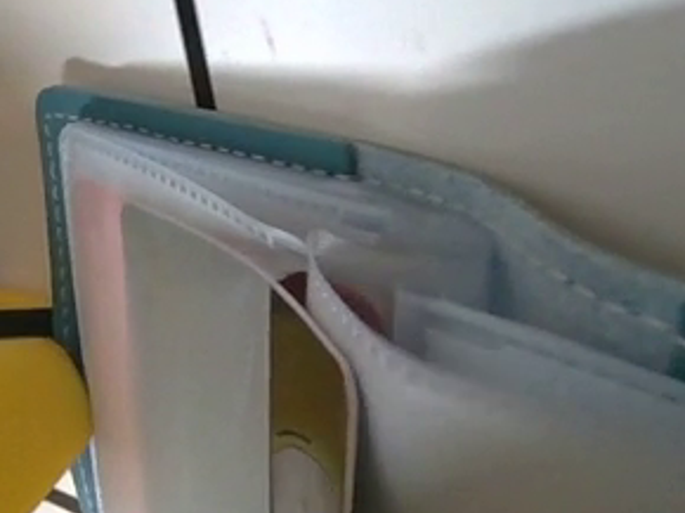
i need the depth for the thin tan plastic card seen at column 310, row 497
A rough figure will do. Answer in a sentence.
The thin tan plastic card seen at column 310, row 497 appears at a camera distance of 0.09m.
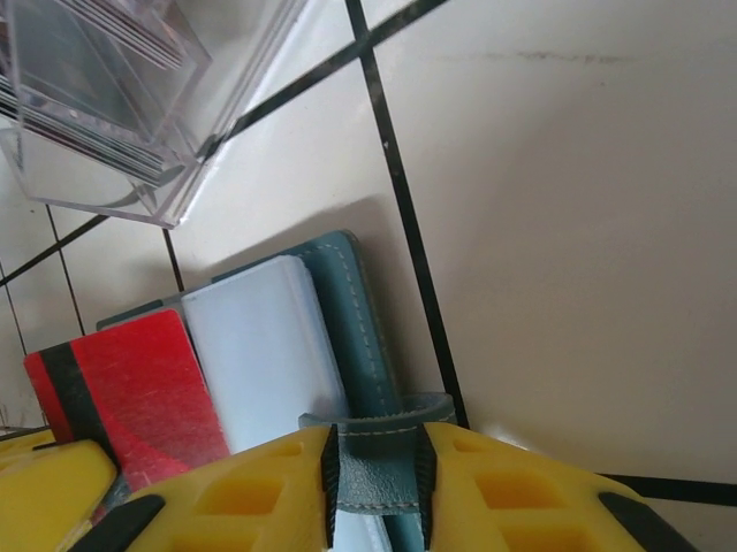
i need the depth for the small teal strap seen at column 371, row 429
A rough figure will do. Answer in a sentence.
The small teal strap seen at column 371, row 429 appears at a camera distance of 0.10m.
